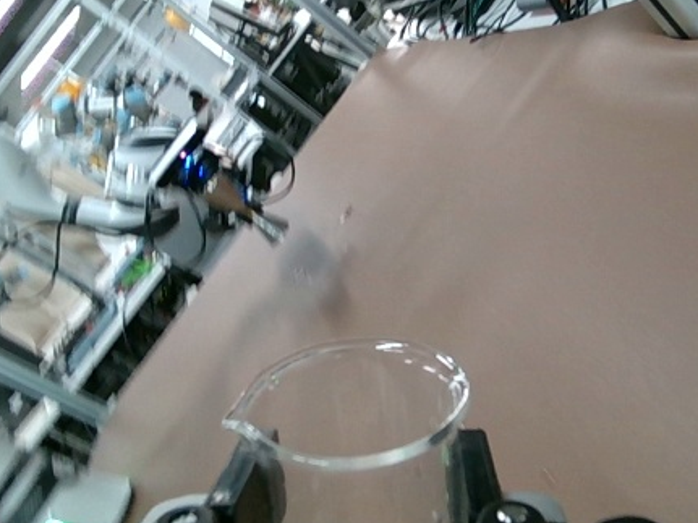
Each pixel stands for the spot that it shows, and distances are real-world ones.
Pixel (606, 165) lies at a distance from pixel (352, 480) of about 461 millimeters.
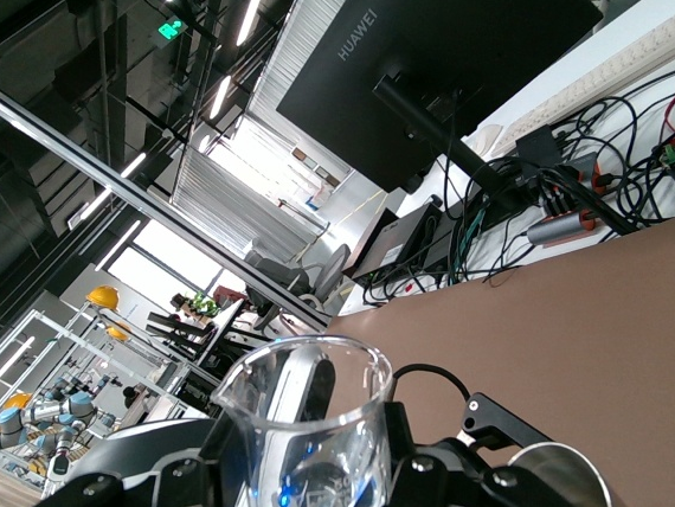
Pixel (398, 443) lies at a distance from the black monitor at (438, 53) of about 755 millimeters.
